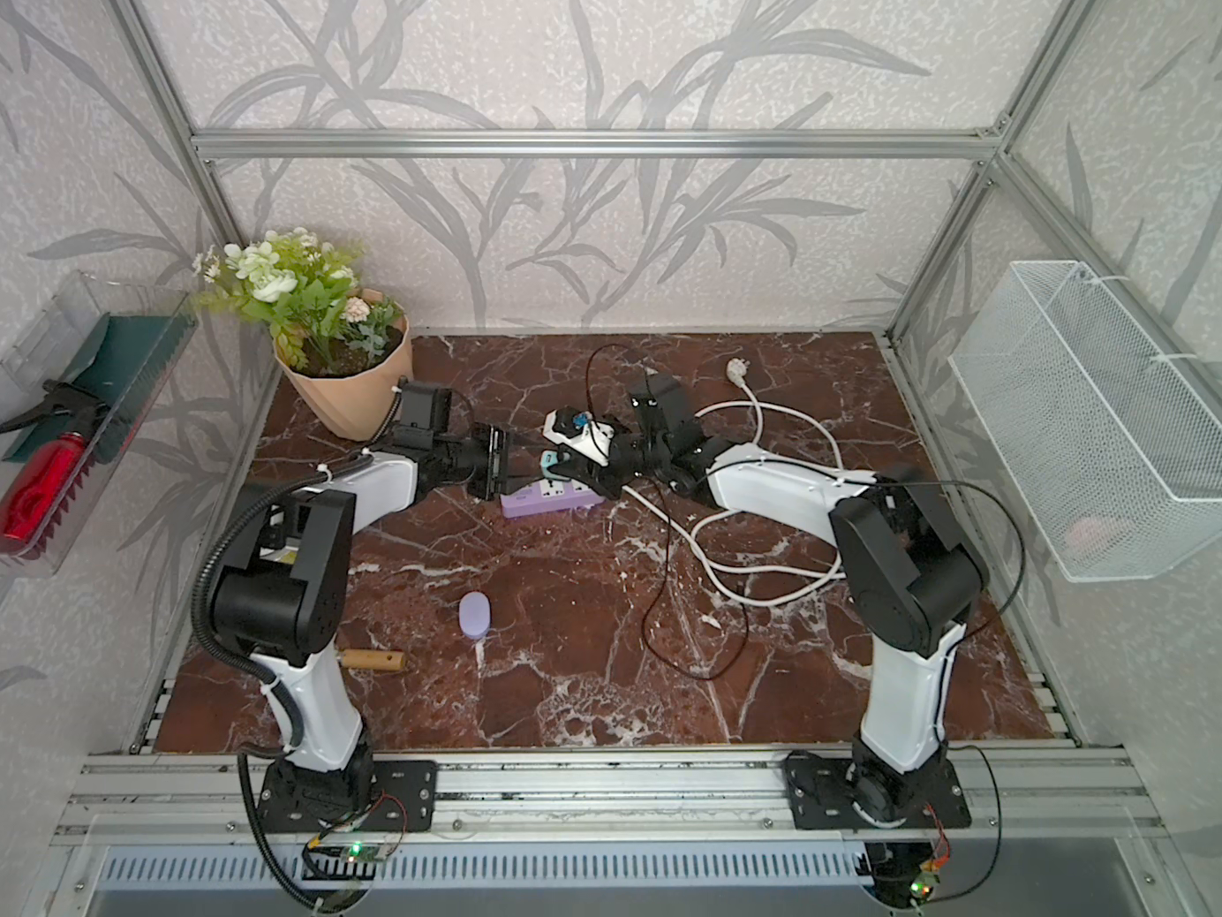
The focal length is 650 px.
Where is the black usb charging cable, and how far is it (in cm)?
(730, 672), 84.3 cm
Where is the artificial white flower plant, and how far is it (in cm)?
(302, 286), 88.7 cm
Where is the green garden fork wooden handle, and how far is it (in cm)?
(369, 659), 83.2 cm
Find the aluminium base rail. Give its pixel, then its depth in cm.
(1046, 796), 76.3 cm
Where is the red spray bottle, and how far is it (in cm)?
(42, 479), 61.2 cm
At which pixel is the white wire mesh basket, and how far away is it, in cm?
(1133, 483), 62.2 cm
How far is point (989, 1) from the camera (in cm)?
83.5
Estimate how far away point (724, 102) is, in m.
0.938
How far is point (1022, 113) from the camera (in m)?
0.910
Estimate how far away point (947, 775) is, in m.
0.766
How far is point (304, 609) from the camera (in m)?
0.493
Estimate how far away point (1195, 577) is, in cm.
69.6
